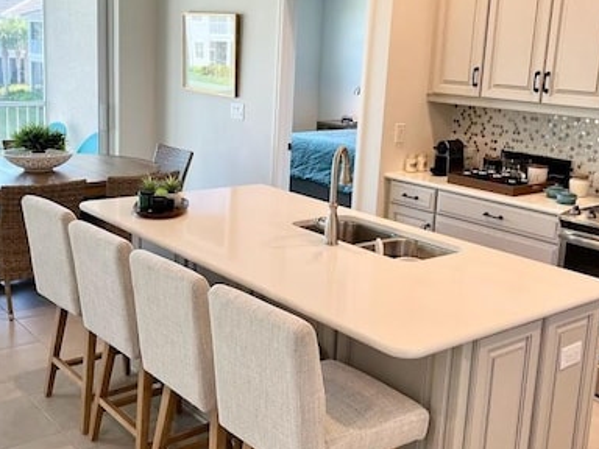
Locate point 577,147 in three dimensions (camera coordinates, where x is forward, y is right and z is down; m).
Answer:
(4.44, 1.63, -0.46)

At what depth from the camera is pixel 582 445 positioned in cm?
272

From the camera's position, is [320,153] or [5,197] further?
[320,153]

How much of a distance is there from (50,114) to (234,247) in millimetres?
4963

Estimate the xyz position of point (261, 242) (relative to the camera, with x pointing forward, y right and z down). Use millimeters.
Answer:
(2887, -149, 69)

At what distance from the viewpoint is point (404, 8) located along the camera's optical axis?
4520 millimetres

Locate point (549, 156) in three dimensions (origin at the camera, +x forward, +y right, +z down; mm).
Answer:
(4584, 1518, -414)

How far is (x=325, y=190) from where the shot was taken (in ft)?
21.8

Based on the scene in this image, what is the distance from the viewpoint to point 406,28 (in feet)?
15.0

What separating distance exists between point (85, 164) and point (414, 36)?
237 centimetres

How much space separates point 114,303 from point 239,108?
325 cm

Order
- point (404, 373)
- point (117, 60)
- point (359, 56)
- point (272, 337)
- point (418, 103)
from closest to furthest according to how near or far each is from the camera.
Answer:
point (272, 337), point (404, 373), point (418, 103), point (117, 60), point (359, 56)

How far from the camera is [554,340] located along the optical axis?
2470mm

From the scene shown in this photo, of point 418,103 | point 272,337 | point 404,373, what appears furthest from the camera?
point 418,103

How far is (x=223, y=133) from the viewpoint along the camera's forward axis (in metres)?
5.98

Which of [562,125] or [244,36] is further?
[244,36]

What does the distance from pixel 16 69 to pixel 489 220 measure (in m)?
4.47

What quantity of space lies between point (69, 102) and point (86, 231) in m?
4.69

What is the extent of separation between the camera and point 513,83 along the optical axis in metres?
4.35

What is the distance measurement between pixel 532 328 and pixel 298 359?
2.84ft

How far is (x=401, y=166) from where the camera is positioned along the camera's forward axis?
15.8ft

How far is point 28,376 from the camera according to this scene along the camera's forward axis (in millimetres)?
3670

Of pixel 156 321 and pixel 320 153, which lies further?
pixel 320 153
